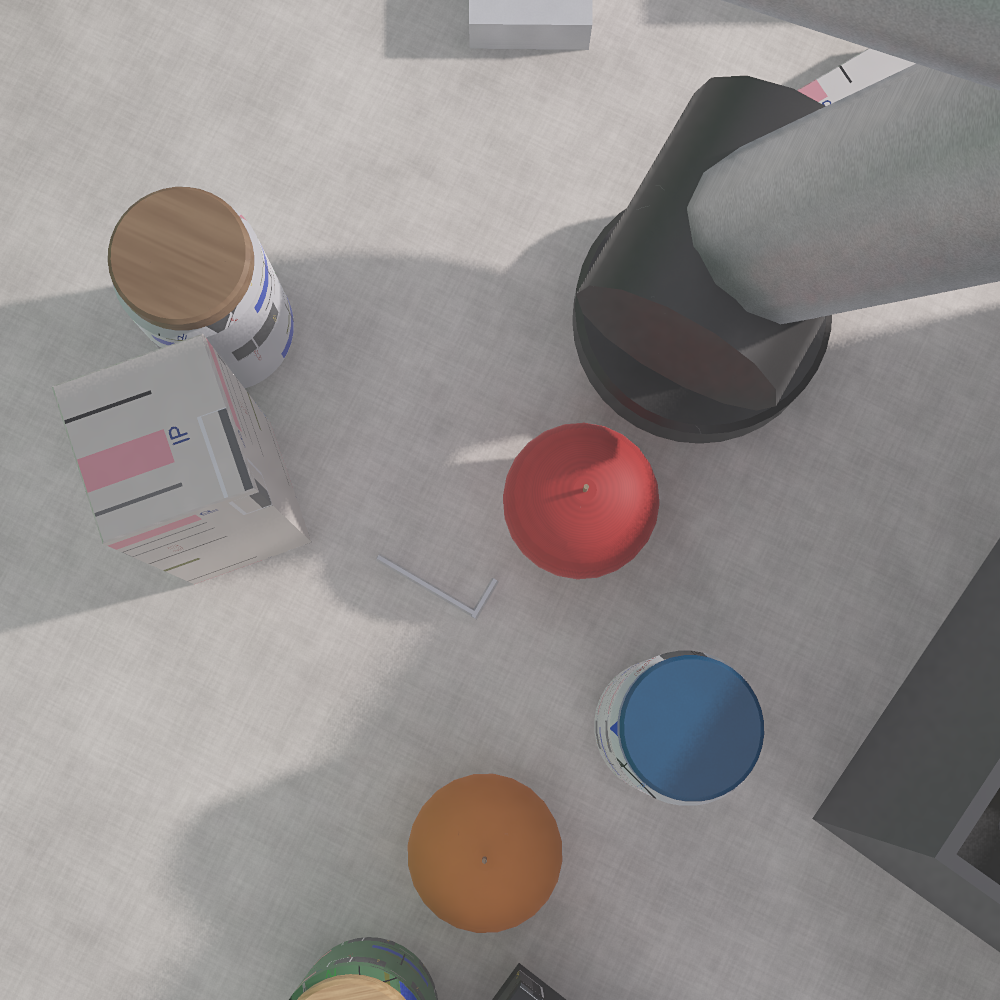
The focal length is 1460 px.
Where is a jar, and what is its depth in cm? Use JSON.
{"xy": [201, 280], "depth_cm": 68.3}
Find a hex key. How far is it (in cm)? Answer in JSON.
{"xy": [440, 592], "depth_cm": 79.3}
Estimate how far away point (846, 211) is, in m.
0.52
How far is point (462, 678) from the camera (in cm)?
79.0
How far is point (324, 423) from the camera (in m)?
0.81
